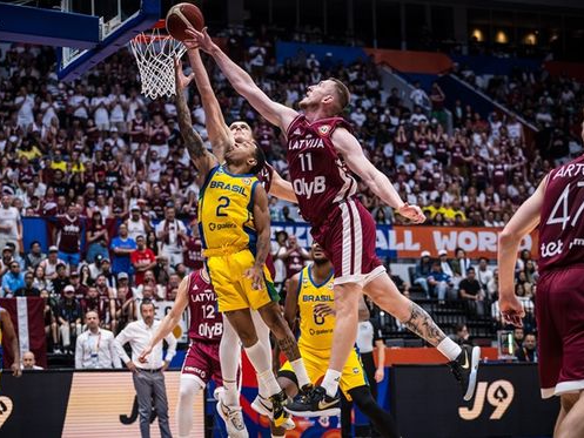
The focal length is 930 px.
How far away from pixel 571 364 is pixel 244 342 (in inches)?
136

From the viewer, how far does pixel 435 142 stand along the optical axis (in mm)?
28830

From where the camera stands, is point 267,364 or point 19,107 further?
point 19,107

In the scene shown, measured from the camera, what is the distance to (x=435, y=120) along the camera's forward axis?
31.0 metres

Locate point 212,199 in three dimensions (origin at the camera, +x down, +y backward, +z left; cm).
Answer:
(-17, -816, 70)

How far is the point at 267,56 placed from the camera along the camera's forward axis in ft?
101

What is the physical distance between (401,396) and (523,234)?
10.3m

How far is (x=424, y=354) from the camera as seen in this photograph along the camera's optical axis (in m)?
19.4

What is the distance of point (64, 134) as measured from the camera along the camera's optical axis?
22.4 metres

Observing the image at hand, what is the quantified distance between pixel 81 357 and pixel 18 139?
783 centimetres

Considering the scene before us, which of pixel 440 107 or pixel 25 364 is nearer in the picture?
pixel 25 364

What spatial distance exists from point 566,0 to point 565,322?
115 feet

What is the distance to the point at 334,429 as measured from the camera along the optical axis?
530 inches

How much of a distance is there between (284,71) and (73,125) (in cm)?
912

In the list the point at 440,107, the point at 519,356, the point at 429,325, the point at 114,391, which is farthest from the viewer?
the point at 440,107

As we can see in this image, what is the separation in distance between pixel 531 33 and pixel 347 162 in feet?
110

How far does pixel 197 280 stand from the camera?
37.8ft

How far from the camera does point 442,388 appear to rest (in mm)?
16107

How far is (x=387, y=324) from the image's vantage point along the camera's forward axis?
69.3ft

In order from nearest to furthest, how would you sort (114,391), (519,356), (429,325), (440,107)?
(429,325), (114,391), (519,356), (440,107)

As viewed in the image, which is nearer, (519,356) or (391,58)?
(519,356)

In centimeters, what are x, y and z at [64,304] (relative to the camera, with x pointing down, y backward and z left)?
(158, -1711, 419)

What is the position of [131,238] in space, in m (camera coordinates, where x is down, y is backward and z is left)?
(0.41, -19.26, 3.33)
